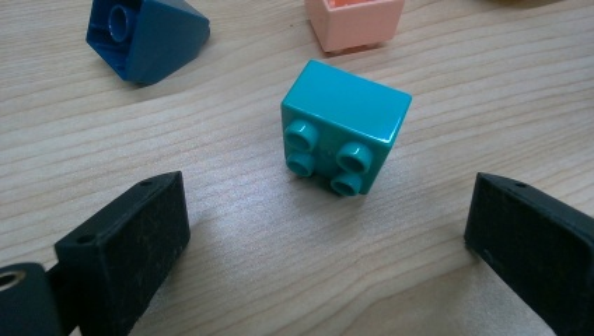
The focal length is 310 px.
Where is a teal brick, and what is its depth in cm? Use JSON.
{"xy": [343, 122], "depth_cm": 8.0}
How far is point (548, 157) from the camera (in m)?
0.112
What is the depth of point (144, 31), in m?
0.110
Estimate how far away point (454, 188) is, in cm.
10.6
